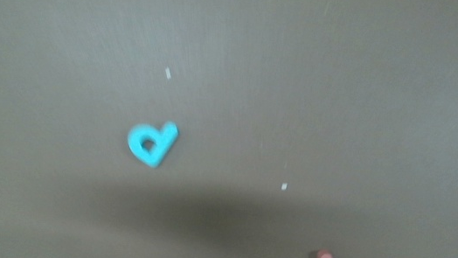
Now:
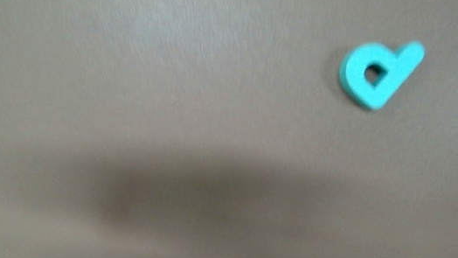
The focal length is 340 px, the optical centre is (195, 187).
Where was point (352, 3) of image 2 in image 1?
[131, 101]
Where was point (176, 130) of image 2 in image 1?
[29, 187]
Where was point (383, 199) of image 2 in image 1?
[177, 224]
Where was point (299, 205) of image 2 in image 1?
[119, 231]
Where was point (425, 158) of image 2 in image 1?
[200, 195]
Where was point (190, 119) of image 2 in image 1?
[37, 179]
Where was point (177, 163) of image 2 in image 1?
[33, 208]
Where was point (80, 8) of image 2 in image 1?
out of view
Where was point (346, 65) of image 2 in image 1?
[129, 140]
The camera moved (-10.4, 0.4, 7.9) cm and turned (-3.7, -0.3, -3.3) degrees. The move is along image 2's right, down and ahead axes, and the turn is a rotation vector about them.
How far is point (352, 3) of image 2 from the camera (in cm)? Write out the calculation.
In image 1: (131, 101)
Lens distortion: small
Corrected for the turn = (131, 101) rotated by (3.7, 0.3, 3.3) degrees = (137, 74)
Shift in x = 137 - 352 = -215 px
Pixels from centre = 137 - 195 = -58 px
Depth = (focal length · move right - pixels from centre · move ahead) / shift = (340 · (-10.4) - (-58) · 7.9) / (-215) = (-3536 - (-458.2)) / (-215) = -3077.8 / (-215) = 14.3 cm
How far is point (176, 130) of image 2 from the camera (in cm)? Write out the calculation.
In image 1: (29, 187)
Lens distortion: small
Corrected for the turn = (29, 187) rotated by (3.7, 0.3, 3.3) degrees = (32, 156)
Shift in x = 32 - 176 = -144 px
Pixels from centre = 32 - 195 = -163 px
Depth = (focal length · move right - pixels from centre · move ahead) / shift = (340 · (-10.4) - (-163) · 7.9) / (-144) = (-3536 - (-1287.7)) / (-144) = -2248.3 / (-144) = 15.6 cm
